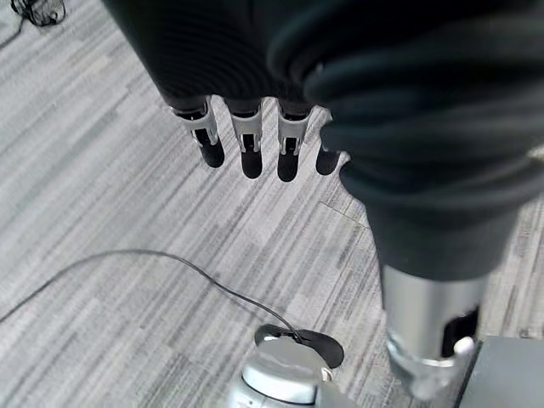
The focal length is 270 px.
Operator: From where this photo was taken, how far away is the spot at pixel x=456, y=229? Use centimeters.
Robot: 6.8
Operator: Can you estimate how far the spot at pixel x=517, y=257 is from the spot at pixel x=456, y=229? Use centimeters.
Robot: 80.7
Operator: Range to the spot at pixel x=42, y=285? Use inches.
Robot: 22.6
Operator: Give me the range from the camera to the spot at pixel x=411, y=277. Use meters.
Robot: 0.085
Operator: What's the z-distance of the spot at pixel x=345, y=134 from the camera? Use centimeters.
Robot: 6.6
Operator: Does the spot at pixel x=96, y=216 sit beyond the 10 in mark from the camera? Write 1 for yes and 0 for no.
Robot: 1
